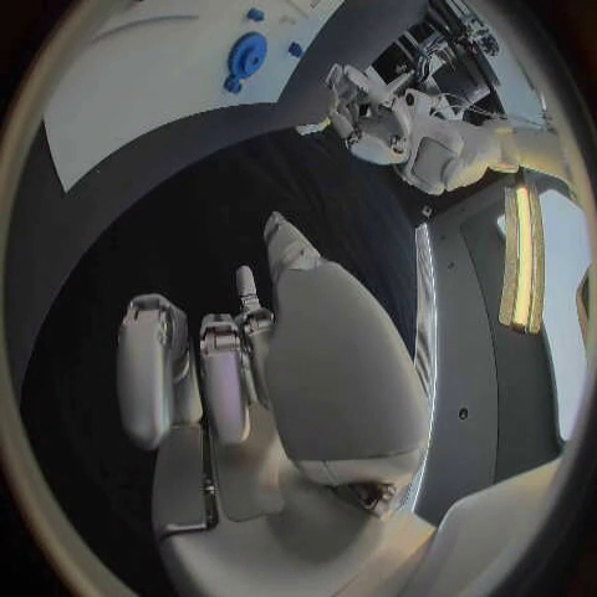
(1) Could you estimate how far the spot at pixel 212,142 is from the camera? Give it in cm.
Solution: 24.0 centimeters
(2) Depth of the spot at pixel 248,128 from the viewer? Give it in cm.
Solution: 29.3 centimeters
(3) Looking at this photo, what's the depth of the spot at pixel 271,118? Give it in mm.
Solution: 326 millimeters
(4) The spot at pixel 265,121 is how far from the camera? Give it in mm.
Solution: 317 millimeters
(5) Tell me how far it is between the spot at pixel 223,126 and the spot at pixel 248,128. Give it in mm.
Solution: 88 millimeters
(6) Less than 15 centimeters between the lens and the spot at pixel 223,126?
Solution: No
